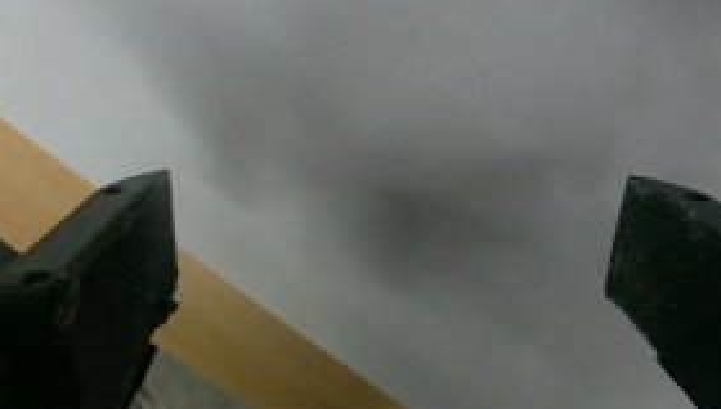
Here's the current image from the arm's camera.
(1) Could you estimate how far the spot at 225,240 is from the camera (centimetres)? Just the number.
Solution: 13.2
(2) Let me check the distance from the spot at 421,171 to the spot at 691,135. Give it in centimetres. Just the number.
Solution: 5.5
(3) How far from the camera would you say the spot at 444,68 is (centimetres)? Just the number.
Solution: 11.2
